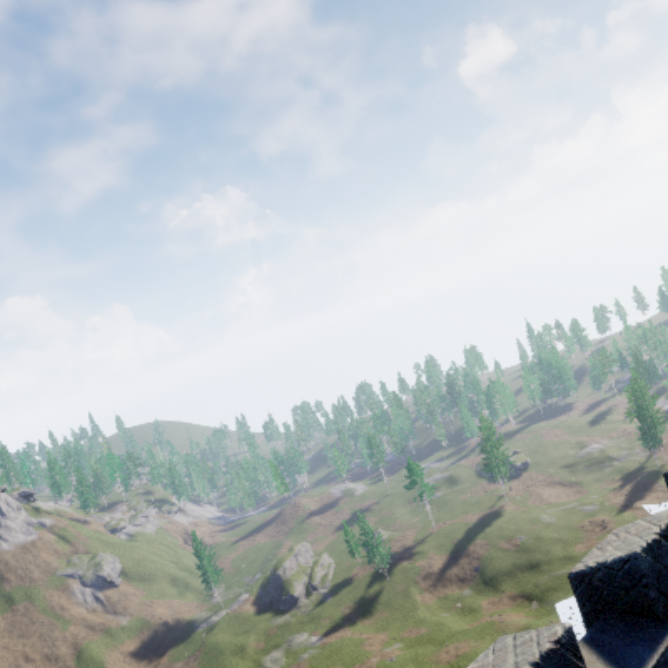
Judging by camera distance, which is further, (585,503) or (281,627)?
(585,503)

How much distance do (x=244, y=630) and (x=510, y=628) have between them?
37572 millimetres

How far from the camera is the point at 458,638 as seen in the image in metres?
55.4

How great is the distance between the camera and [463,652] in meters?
52.0

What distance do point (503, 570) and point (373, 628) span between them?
18555 millimetres

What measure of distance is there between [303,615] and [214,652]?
487 inches

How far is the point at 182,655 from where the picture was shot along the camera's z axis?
239 ft

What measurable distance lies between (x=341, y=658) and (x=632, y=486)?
4738 centimetres

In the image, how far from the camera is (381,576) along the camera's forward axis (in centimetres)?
7479

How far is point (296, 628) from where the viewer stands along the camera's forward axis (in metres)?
69.6

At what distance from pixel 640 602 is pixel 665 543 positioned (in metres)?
0.81

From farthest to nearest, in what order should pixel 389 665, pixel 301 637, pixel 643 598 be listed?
pixel 301 637 → pixel 389 665 → pixel 643 598

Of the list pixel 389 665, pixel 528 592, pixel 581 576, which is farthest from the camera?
pixel 528 592

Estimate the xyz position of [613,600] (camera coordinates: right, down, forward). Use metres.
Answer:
(3.70, 3.54, 6.83)

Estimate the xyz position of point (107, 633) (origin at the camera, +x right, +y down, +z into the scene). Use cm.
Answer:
(-3325, 4453, 7714)

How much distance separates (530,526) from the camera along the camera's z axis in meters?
74.4

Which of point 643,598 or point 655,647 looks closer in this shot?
point 655,647

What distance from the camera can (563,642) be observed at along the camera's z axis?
213 inches

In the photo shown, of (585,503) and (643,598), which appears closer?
(643,598)

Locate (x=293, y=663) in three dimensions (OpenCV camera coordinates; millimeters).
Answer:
(-4729, 39002, 60992)

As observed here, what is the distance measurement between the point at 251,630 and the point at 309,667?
1584 centimetres

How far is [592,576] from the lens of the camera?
7.01 m

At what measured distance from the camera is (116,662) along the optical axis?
7265 centimetres
